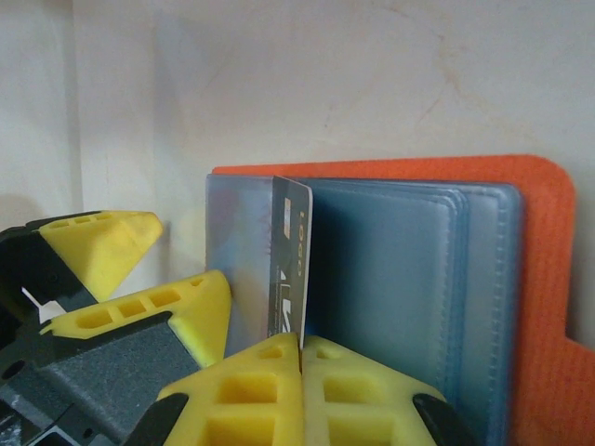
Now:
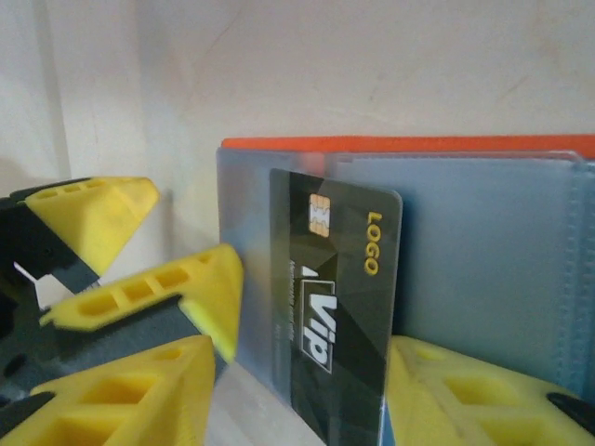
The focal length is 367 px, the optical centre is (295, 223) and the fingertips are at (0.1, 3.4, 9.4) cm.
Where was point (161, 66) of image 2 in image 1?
[165, 108]
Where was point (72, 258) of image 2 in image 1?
[76, 286]
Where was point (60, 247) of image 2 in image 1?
[67, 274]
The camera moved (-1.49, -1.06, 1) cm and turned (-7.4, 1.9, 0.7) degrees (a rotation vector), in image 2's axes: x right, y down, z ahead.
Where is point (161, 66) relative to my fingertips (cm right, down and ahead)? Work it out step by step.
Match in image 1: (165, 108)
Lens distortion: small
Without the rotation = (165, 108) rotated by (7.4, -1.9, -0.7) degrees = (142, 53)
Disparity in x = 142 - 161 = -19 px
Pixels from centre = 142 - 295 = -153 px
Depth = (focal length * move right - pixels from centre * move ahead) / disparity = (367 * (-1.49) - (-153) * 1) / (-19) = (-546.83 - (-153)) / (-19) = -393.83 / (-19) = 20.7 cm
Right of the camera = (x - centre x) * depth / focal length = (161 - 295) * 20.7 / 367 = -7.6 cm
Down from the camera = (y - centre y) * depth / focal length = (66 - 223) * 20.7 / 367 = -8.9 cm
Offset = (right, down, depth) - fingertips = (-7.6, -8.9, 20.7) - (0.1, 3.4, 9.4) = (-7.7, -12.3, 11.3) cm
Between the fingers? no
